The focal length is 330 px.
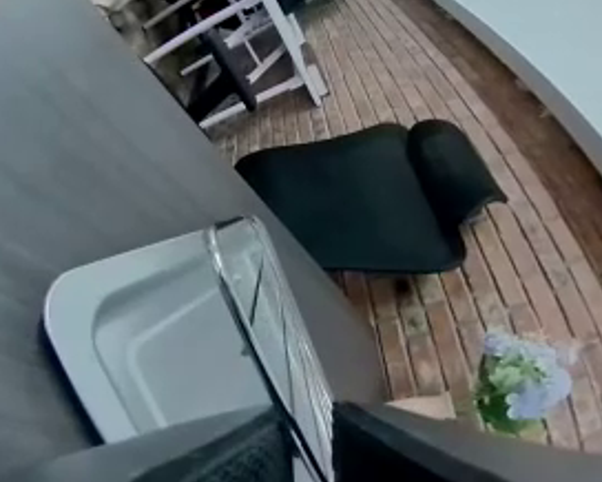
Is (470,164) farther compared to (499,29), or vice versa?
(499,29)

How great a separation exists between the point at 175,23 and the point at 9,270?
88.49 inches

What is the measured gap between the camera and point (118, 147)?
0.181 metres

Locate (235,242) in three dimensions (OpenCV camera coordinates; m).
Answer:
(-0.055, 0.001, 0.278)

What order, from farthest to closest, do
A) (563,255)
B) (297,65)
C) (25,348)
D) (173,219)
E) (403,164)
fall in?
1. (297,65)
2. (403,164)
3. (563,255)
4. (173,219)
5. (25,348)

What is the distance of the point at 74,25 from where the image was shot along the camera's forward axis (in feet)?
0.531

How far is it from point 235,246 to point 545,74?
100.9 cm

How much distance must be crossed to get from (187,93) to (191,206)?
175.0cm

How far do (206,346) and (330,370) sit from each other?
0.239 m

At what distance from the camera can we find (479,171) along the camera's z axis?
73.8 centimetres

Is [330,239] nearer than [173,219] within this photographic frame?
No

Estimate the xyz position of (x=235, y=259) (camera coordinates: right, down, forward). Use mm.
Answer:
(-54, 16, 272)

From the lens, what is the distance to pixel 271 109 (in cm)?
140.2

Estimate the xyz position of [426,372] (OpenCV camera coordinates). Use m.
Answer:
(0.273, 0.289, 0.678)

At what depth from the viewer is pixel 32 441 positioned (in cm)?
8.9

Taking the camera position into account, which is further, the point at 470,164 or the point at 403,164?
the point at 403,164

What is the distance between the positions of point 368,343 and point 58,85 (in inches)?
25.51

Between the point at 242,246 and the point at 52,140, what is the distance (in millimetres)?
174

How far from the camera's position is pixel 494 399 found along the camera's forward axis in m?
0.478

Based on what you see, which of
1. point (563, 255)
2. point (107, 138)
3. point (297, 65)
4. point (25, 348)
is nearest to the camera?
point (25, 348)

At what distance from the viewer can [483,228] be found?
781 mm

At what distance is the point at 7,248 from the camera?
0.345 feet

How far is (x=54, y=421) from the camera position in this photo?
101 mm
